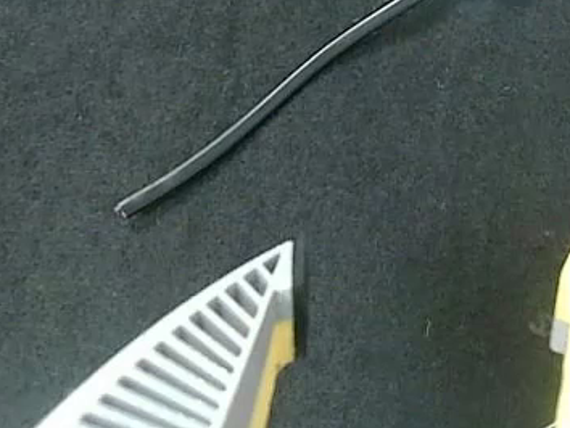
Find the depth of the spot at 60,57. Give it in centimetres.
Roughly 22.6 cm
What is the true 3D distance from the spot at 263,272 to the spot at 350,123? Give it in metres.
Roughly 0.111 m
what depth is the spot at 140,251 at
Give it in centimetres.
Roughly 21.3 cm
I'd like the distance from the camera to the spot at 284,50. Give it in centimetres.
Roughly 22.5 cm
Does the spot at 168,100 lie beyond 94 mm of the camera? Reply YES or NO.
YES
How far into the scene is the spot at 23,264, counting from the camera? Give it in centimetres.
Roughly 21.3 cm
